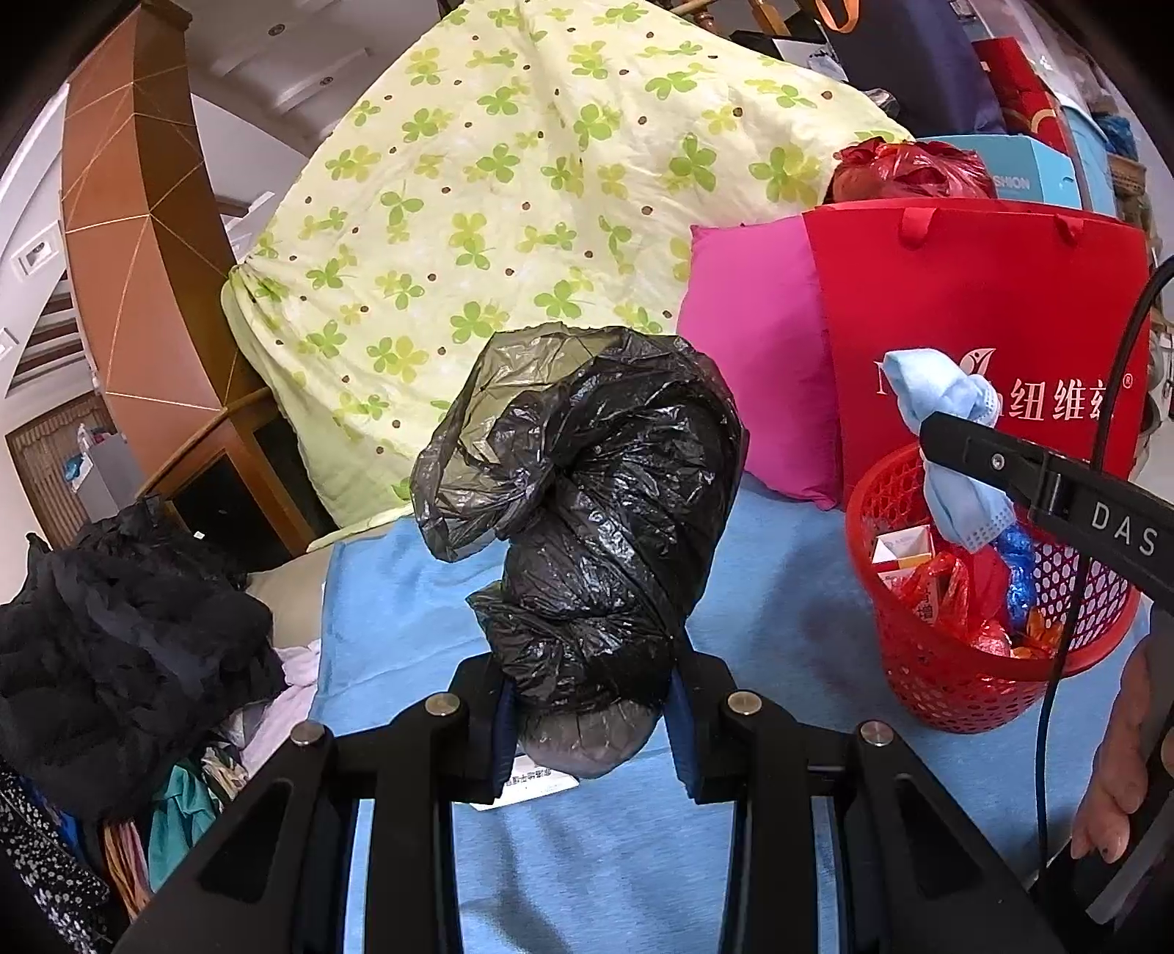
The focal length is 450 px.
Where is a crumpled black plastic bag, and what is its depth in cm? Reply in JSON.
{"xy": [595, 500], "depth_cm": 9.3}
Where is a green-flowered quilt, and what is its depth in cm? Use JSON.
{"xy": [514, 199], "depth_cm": 83.7}
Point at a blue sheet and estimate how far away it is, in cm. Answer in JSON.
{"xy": [588, 859], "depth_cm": 25.9}
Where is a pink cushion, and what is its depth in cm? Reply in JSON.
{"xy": [756, 353], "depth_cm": 48.0}
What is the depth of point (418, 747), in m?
0.064
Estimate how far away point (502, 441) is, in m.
0.094
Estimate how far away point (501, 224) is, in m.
0.859
